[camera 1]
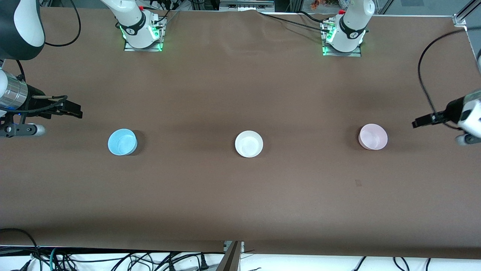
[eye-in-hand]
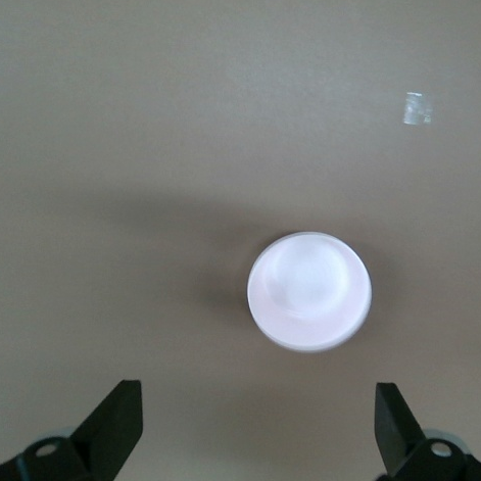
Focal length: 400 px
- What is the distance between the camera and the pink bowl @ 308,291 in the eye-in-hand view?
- 42.7cm.
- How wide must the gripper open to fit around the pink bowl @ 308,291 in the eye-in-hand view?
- 12.9cm.
